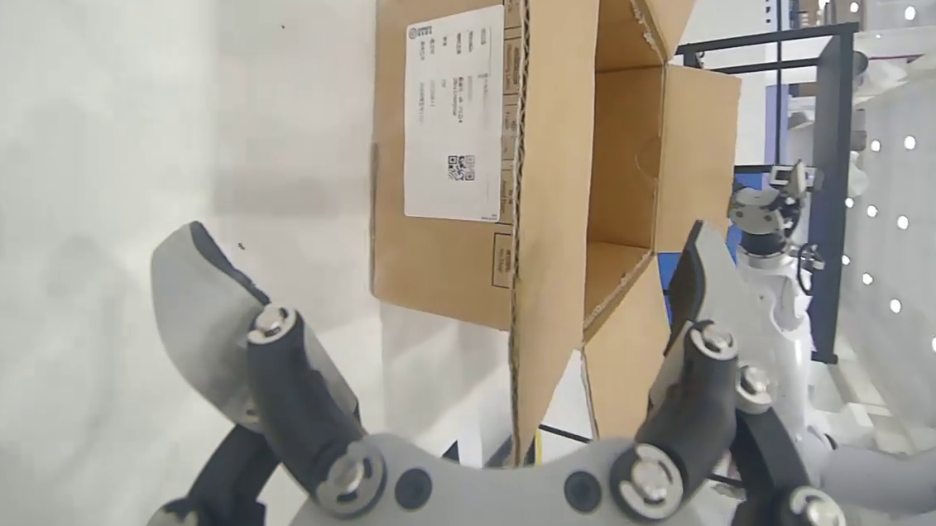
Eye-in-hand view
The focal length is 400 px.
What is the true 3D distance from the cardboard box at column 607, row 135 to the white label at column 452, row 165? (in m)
roughly 0.301 m
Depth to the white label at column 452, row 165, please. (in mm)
The depth is 246 mm.
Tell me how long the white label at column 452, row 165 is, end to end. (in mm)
My estimate is 126 mm.
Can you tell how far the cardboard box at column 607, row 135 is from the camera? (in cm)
49.1 cm from the camera.
